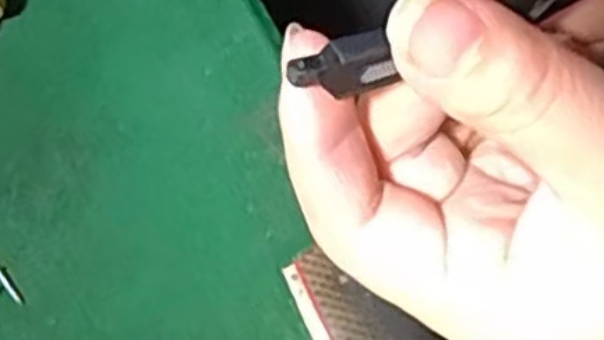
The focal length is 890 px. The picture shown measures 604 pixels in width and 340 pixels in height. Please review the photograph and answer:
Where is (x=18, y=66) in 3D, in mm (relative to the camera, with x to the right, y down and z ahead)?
(-86, -31, 262)

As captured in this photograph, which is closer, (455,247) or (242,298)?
(455,247)

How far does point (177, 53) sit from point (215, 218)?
5.3 cm

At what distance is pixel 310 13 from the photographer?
47.5 cm

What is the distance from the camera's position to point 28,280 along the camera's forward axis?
0.797ft

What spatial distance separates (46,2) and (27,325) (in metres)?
0.100

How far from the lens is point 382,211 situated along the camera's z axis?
17.7 centimetres

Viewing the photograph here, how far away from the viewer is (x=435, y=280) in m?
0.176

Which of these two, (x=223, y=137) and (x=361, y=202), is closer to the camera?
(x=361, y=202)

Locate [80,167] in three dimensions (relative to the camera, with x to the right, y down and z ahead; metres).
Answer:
(-0.064, 0.000, 0.255)

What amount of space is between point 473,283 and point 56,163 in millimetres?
132

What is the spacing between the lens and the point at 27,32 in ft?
0.874

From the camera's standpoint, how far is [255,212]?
0.259 m

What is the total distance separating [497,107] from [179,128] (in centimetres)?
12.7

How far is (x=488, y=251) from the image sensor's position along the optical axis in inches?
6.87

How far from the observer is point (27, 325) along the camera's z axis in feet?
0.783

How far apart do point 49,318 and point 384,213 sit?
0.363 ft

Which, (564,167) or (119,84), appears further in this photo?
(119,84)

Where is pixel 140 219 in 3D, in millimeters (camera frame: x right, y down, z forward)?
(-46, 14, 254)

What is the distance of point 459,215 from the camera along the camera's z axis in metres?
0.181

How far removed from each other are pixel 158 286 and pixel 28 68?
0.077 meters
